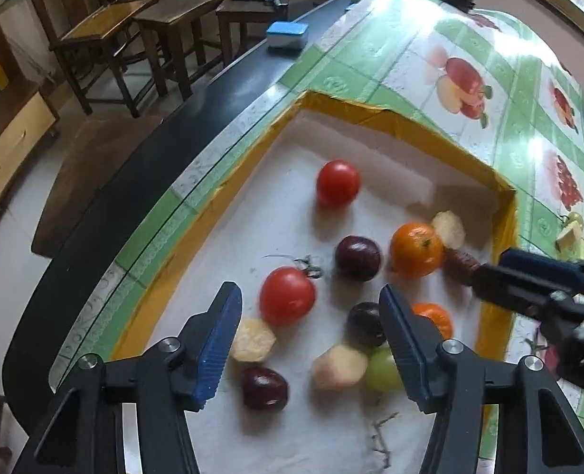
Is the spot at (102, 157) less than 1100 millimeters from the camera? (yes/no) yes
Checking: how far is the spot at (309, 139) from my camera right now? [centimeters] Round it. 22 centimeters
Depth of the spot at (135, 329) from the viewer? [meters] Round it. 0.13 meters
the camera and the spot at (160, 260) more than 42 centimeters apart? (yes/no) no
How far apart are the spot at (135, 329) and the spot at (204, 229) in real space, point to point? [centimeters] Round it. 7 centimeters
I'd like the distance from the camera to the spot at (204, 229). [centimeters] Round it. 16 centimeters
